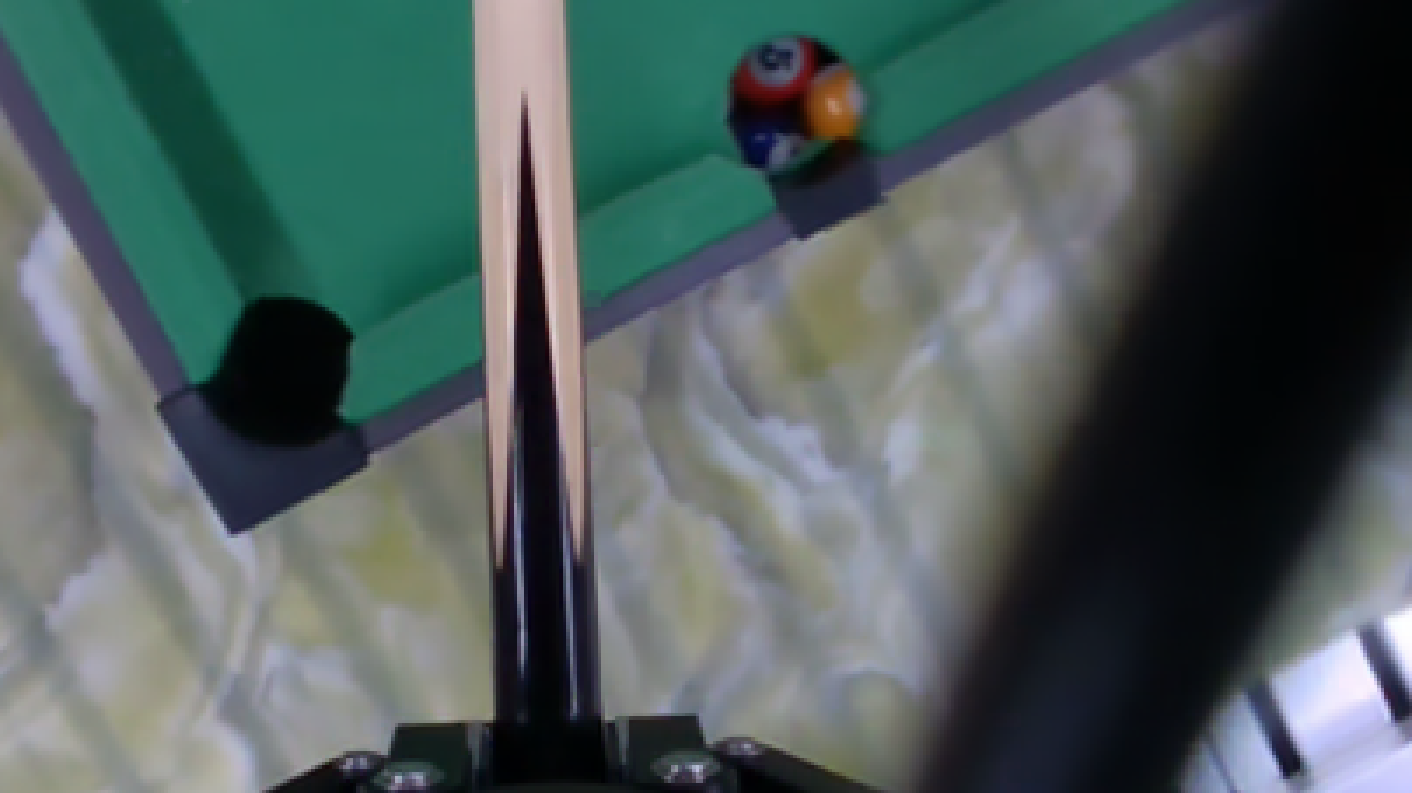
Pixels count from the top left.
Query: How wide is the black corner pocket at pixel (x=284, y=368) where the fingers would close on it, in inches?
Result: 1.2 in.
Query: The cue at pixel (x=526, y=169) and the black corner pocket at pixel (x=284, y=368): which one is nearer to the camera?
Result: The cue.
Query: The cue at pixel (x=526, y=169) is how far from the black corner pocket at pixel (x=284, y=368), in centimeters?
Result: 23.6 cm.
